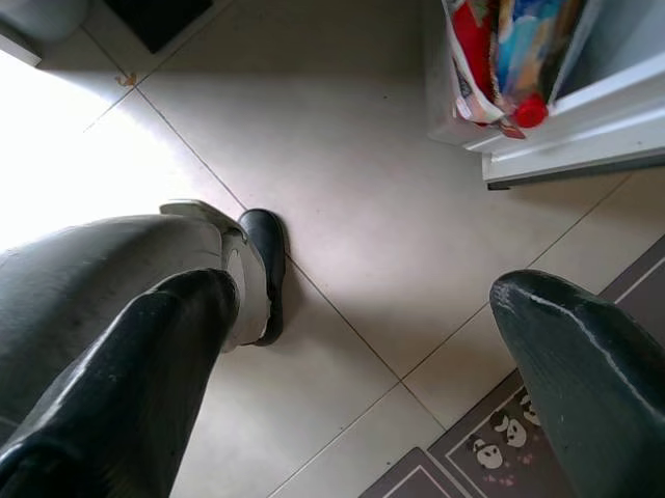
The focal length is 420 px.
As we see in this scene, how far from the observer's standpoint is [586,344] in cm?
6.8

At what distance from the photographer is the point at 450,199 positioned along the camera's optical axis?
63.0 centimetres

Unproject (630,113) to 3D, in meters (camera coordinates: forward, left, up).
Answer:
(0.289, -0.205, 0.092)

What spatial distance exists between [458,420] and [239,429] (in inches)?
13.22

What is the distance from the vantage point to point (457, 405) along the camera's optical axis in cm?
65.0

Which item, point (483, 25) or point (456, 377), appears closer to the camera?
point (483, 25)

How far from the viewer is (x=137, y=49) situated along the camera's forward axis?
575 mm

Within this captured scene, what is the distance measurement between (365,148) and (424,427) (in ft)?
1.445

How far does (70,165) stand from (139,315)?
0.631 meters

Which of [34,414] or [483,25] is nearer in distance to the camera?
[34,414]

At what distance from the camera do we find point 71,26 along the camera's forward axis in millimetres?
563

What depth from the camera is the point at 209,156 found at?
1.974ft

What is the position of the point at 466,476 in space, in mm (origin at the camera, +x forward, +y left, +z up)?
(633, -200, -350)

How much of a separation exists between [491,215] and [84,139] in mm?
602

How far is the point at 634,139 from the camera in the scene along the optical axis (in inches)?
11.66

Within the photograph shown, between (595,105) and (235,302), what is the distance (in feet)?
0.996

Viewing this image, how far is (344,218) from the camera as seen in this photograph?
0.624 metres

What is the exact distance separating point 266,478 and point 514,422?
0.389m

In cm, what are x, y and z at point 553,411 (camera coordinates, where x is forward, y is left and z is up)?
(7.8, -4.1, -3.1)

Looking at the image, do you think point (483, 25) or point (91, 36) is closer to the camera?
point (483, 25)

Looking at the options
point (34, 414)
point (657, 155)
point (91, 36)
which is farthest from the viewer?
point (91, 36)

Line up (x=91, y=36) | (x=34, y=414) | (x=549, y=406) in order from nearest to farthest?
1. (x=34, y=414)
2. (x=549, y=406)
3. (x=91, y=36)

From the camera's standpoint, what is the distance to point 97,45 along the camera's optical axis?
22.43 inches
